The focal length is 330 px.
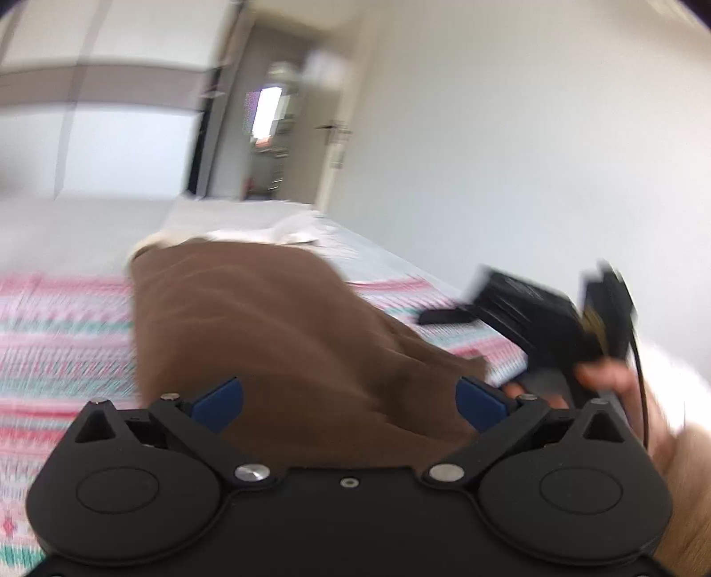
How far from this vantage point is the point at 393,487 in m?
0.057

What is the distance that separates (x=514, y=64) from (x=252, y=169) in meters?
3.179

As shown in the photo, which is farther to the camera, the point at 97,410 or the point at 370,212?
the point at 370,212

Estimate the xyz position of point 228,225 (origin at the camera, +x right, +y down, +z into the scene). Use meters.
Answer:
(-0.337, -0.215, 0.883)

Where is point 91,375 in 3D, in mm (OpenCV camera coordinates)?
(-253, 73, 250)

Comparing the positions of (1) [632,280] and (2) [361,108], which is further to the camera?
(2) [361,108]

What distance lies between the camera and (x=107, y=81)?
1.186m

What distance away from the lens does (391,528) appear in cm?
4.6

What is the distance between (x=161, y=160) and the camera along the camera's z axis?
1.617 meters

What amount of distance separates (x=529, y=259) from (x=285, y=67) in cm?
336.8

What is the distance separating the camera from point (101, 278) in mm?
430

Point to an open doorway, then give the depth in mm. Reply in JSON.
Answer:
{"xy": [266, 133], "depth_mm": 3431}

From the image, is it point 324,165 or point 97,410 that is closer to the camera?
point 97,410

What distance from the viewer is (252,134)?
3.301 m

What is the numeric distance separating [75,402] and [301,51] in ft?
11.834

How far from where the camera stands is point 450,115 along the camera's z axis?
139.5cm

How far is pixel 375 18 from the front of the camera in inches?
64.53

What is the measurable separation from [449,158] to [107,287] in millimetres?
1485
